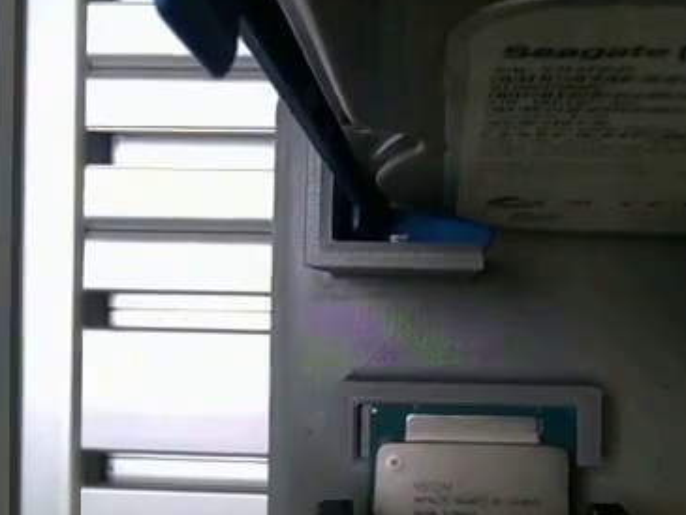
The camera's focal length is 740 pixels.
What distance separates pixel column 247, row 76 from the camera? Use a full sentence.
Along the camera's viewing axis, pixel column 247, row 76 is 7.2 inches out.
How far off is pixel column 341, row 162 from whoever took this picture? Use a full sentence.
The distance between the lens and pixel column 341, row 162 is 4.1 inches.
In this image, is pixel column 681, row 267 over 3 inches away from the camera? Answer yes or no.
yes
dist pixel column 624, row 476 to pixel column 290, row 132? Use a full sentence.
The estimated distance from pixel column 290, row 132 to pixel column 624, row 476 is 4.3 inches.
